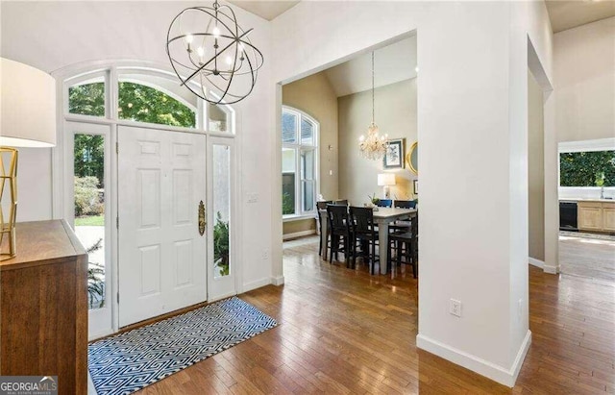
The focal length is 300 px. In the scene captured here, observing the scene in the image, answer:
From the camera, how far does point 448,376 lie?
2189 millimetres

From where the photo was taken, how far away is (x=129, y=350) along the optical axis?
255 centimetres

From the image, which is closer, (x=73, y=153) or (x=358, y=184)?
(x=73, y=153)

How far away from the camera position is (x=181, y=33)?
3.24m

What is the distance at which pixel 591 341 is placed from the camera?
264 cm

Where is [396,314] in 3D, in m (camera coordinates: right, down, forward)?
(0.93, 1.23, 3.19)

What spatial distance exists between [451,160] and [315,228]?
6.04 metres

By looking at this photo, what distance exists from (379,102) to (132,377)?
7.51m

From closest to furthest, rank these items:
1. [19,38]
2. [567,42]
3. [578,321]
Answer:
[19,38], [578,321], [567,42]

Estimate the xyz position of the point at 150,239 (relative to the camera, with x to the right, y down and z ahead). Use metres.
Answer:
(-1.60, 0.43, 3.10)

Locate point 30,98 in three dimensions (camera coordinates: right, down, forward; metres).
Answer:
(-1.05, -0.37, 1.15)

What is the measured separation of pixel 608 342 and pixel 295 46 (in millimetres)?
4296

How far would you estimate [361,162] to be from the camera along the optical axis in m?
8.23

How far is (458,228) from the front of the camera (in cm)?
233

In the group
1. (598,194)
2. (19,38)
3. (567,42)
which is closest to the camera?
(19,38)

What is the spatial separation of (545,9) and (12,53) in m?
5.51

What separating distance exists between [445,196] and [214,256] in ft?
8.64

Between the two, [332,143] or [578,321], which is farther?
[332,143]

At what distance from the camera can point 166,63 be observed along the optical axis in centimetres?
317

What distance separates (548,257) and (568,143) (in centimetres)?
303

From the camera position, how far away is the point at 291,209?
7754 mm

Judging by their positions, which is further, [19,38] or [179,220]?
[179,220]

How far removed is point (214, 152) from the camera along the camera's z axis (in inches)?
143
